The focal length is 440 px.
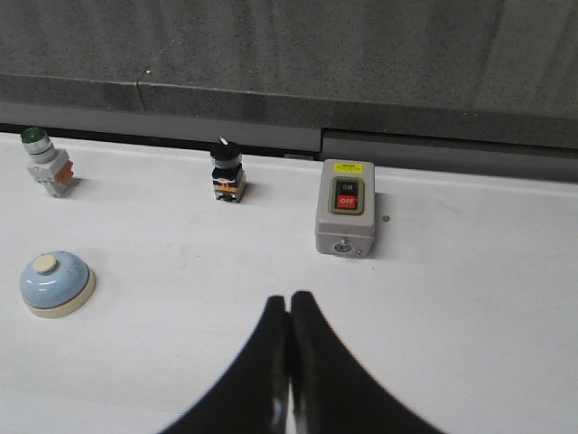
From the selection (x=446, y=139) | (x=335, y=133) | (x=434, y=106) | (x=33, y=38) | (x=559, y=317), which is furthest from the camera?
(x=33, y=38)

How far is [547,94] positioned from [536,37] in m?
0.159

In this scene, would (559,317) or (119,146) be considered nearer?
(559,317)

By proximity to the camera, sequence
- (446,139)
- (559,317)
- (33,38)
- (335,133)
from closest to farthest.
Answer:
(559,317) → (446,139) → (335,133) → (33,38)

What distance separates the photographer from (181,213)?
0.506 metres

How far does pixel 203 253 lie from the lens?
1.528 feet

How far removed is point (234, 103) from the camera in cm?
52.3

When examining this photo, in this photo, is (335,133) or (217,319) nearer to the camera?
(217,319)

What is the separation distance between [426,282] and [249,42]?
1.266ft

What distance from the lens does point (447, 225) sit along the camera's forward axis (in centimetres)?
49.2

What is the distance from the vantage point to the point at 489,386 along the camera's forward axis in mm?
365

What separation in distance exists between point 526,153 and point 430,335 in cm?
26.5

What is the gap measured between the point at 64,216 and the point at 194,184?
0.484ft

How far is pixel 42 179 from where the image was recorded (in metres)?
0.504

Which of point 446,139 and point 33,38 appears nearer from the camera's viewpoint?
point 446,139

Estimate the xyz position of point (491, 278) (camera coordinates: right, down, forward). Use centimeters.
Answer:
(20.2, 7.1, 44.1)

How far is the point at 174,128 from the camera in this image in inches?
22.95

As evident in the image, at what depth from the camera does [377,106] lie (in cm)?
49.7

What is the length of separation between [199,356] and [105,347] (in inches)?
3.26

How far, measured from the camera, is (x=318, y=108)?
50.9 centimetres

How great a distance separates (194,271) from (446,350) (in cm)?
24.6

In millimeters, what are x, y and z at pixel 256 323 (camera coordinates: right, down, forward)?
(-28, 107, 408)

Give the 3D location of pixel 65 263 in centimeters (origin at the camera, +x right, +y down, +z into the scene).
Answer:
(-20.4, 5.3, 41.4)
